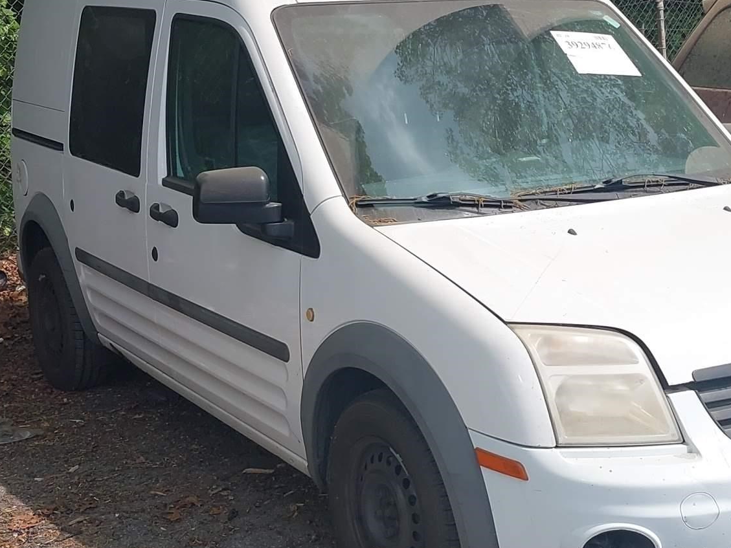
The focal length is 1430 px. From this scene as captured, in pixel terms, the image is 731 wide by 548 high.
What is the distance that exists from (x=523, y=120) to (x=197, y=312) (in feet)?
4.63

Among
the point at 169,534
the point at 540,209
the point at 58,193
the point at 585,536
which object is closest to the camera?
the point at 585,536

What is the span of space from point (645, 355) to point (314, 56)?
1678mm

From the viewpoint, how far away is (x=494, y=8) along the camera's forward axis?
521cm

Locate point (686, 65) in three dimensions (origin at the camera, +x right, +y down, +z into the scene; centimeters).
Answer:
(174, -114, 761)

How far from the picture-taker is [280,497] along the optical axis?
5.56m

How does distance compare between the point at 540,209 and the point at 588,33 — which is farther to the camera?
the point at 588,33

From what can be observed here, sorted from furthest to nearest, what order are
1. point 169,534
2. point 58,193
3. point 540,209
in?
1. point 58,193
2. point 169,534
3. point 540,209

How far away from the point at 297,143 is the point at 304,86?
22 centimetres

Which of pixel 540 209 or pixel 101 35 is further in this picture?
pixel 101 35

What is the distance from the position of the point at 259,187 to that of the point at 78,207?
2.11m

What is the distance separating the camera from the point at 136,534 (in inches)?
210

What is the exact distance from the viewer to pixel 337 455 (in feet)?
14.6

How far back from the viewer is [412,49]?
4935 mm

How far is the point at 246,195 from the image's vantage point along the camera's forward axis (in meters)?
4.49

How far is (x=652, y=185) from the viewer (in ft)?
15.8

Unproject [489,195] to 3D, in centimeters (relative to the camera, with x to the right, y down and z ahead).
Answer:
(40, -25, 456)

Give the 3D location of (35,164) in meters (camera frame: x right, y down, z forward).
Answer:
(-1.55, -0.52, 6.92)

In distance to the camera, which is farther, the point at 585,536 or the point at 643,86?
the point at 643,86

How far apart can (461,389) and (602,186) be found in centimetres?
118

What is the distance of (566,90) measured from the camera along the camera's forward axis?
16.6 ft

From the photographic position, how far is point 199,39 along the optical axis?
5307 mm

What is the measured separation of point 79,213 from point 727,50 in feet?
11.3
